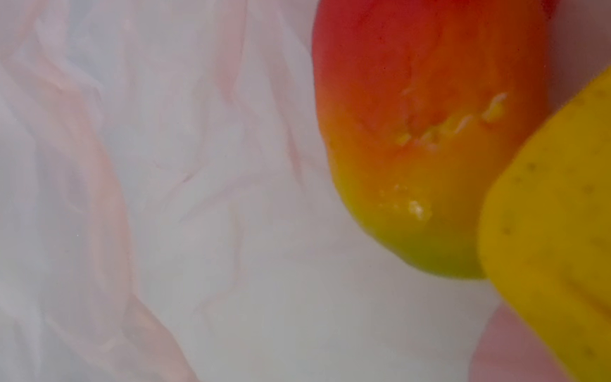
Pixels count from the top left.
The photo places the red-orange fruit at (429, 88) at a depth of 107 millimetres.
The spot at pixel (410, 197) lies at roughly 113 millimetres from the camera.
The spot at pixel (419, 195) sits 111 millimetres from the camera.
Along the camera's viewing axis, the spot at pixel (433, 29) is 108 millimetres out.
From the lens, the spot at pixel (345, 102) is about 118 millimetres away.
The spot at pixel (429, 83) appears at a camera distance of 107 millimetres.
In the comparison between the spot at pixel (509, 123) and the spot at pixel (573, 1), the closer to the camera is the spot at pixel (509, 123).
